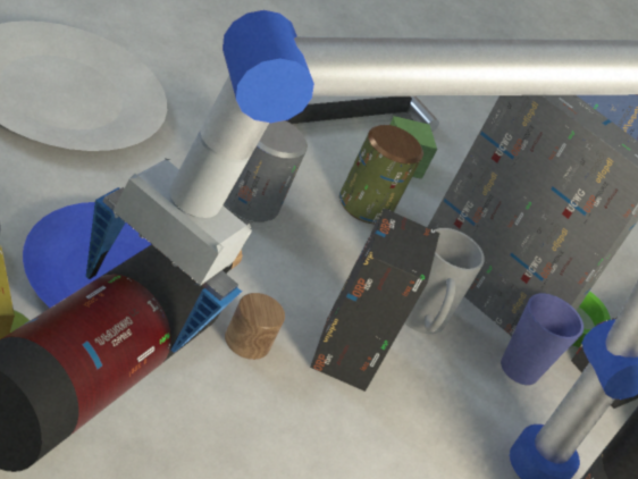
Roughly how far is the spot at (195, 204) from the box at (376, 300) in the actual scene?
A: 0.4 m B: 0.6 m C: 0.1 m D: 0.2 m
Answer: A
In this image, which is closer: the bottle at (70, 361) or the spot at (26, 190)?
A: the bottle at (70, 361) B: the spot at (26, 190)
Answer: A
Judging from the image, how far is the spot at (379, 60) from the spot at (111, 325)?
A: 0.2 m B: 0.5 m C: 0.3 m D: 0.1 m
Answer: C
